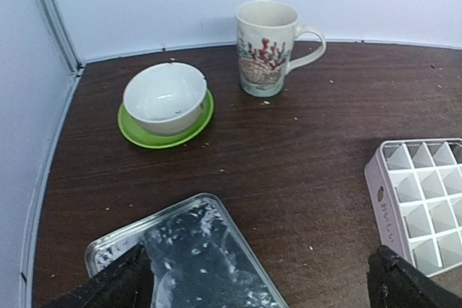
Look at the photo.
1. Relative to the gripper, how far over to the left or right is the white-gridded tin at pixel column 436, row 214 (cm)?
23 centimetres to the right
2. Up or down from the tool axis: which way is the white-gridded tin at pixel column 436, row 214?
Down
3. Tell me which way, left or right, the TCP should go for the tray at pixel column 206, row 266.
Left
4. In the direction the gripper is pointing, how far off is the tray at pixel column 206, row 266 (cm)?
Approx. 11 centimetres
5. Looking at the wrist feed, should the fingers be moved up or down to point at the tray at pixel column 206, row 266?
Down
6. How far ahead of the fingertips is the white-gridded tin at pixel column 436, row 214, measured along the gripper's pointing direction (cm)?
Approx. 14 centimetres
